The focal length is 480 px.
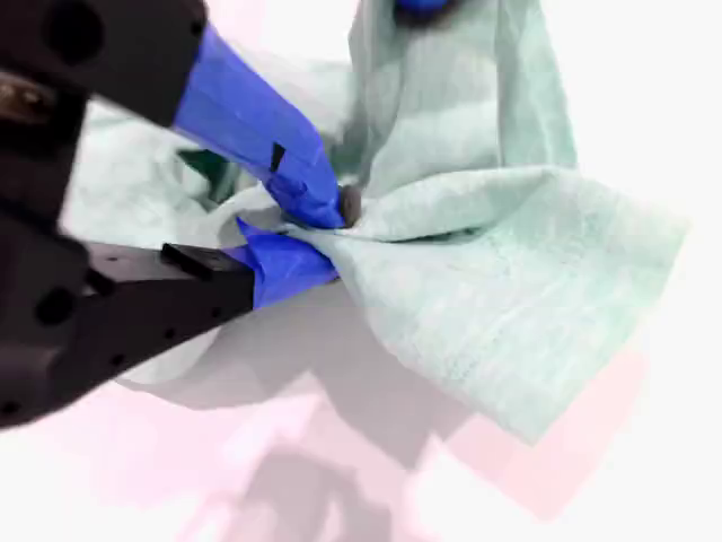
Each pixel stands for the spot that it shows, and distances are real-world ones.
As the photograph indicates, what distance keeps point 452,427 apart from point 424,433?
0.035 feet

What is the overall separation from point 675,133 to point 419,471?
14.4cm

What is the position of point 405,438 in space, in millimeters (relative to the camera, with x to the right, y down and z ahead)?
(7, 68, 170)

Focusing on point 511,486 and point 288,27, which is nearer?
point 511,486

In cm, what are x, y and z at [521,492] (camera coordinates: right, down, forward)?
(4.1, 7.7, 14.9)

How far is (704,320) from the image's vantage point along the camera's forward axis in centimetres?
13.7

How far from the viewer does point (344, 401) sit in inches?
7.30

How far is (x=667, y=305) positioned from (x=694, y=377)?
0.022 m

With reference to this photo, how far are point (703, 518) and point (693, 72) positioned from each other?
0.456 feet

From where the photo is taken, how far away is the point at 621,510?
136 mm

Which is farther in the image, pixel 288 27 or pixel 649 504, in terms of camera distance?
pixel 288 27

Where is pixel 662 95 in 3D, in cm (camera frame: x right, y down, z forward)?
(8.7, -5.7, 15.6)

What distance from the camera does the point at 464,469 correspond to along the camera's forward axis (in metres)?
0.158

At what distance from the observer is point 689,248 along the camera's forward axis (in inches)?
5.61

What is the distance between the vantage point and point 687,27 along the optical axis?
0.158 m

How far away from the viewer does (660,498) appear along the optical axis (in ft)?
0.435

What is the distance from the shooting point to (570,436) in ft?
0.479

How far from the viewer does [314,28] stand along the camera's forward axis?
0.801 feet

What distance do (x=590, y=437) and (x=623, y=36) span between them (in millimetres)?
143
